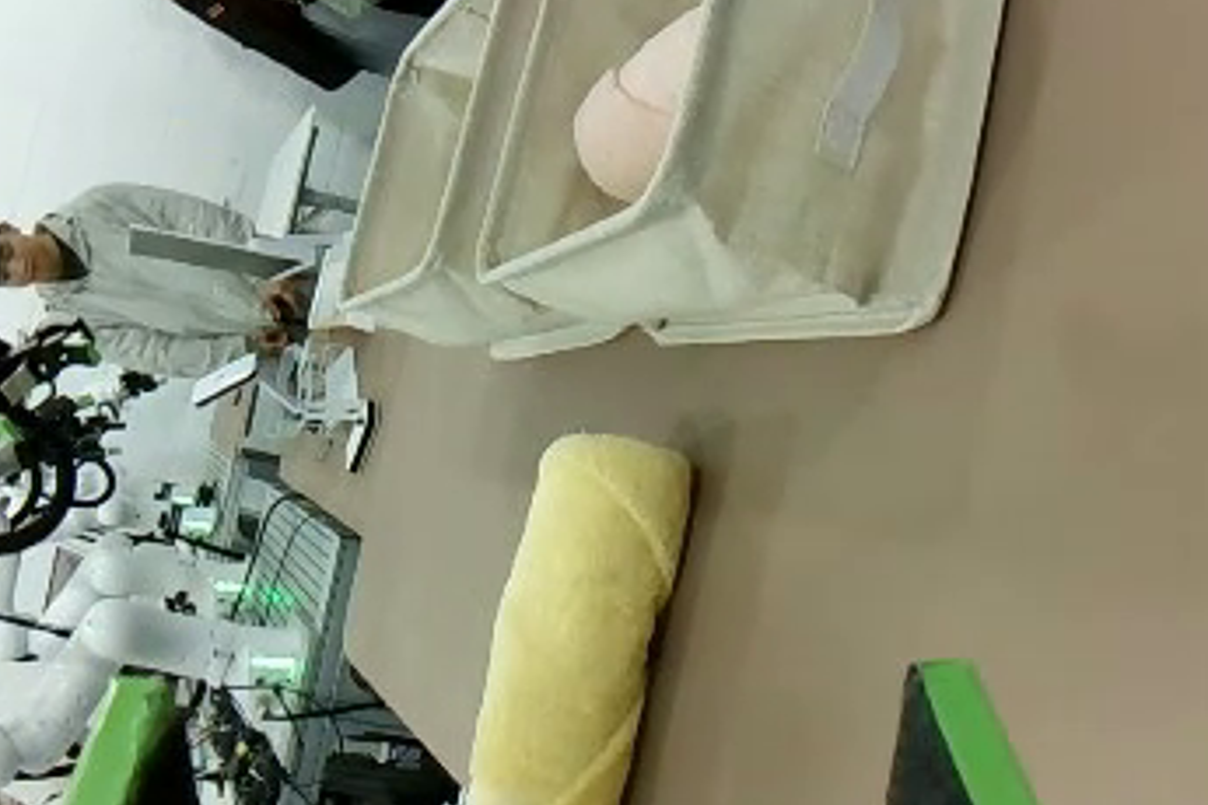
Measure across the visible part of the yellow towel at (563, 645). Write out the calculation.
Actual span ≈ 7.7 cm
Opposite edges: (494, 629), (641, 664)
Span in the image = √((641 - 494)² + (664 - 629)²) = 151 px
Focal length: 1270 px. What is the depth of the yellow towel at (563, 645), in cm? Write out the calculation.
Distance from the camera = focal length × actual span / span in the image = 1270 × 7.7 / 151 = 64.8 cm
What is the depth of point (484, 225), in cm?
71.7
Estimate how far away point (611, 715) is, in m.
0.610
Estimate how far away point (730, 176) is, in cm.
45.4
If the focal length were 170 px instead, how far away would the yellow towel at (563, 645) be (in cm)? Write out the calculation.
Distance from the camera = focal length × actual span / span in the image = 170 × 7.7 / 151 = 8.7 cm
